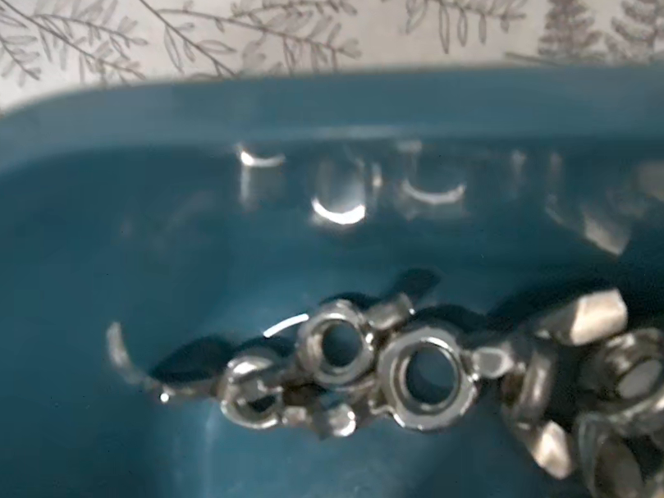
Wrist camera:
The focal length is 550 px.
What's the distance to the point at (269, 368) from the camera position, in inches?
4.3
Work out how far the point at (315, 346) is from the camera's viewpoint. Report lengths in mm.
109
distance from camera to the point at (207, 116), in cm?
5.4
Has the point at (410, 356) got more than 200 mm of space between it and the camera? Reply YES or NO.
NO.
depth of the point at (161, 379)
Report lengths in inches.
4.3
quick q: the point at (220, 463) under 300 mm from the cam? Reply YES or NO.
YES.
